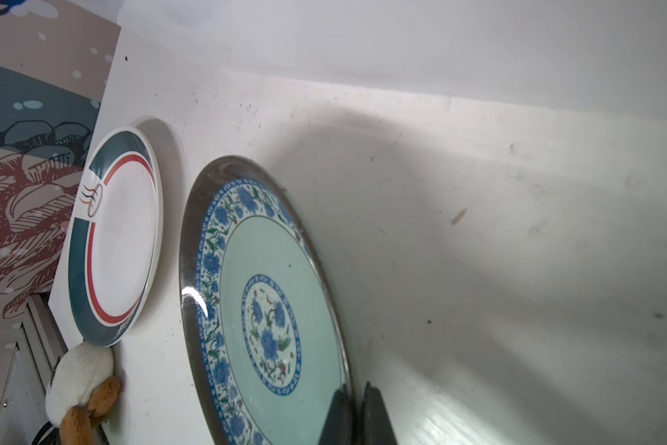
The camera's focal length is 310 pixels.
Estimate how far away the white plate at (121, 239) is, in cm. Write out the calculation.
Physical span ~ 18.0 cm
Edges: (88, 342), (141, 132)
Span in the image = sqrt((141 - 88)**2 + (342 - 132)**2) = 217 px
Distance = focal length * physical span / span in the image = 310 * 18.0 / 217 = 25.7 cm
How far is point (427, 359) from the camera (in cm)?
12.8
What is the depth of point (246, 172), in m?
0.143
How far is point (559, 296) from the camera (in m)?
0.106
